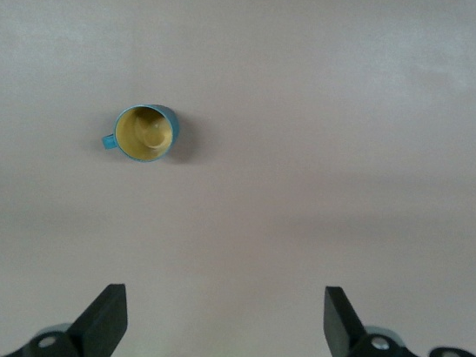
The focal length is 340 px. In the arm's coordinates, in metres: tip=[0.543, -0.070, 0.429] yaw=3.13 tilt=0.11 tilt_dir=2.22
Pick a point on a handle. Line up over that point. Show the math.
Handle: at (108, 141)
Going straight down, the gripper lands at: (225, 156)
Gap right in the picture ≈ -0.172 m
Gap up in the picture ≈ 0.037 m
Picture right, in the arm's axes = (cos(yaw), sin(yaw)) = (cos(3.13), sin(3.13)) = (-1.000, 0.012)
Picture up, in the arm's axes = (-sin(yaw), cos(yaw)) = (-0.012, -1.000)
Move = gap right × picture right + gap up × picture up = -0.172 × (-1.000, 0.012) + 0.037 × (-0.012, -1.000) = (0.172, -0.039) m
New position = tip + move = (0.543, -0.070) + (0.172, -0.039) = (0.715, -0.109) m
Distance to move = √(0.172² + (-0.039)²) = 0.176 m
Already lined up (within 0.02 m)? 0.176 ≥ 0.02, so no
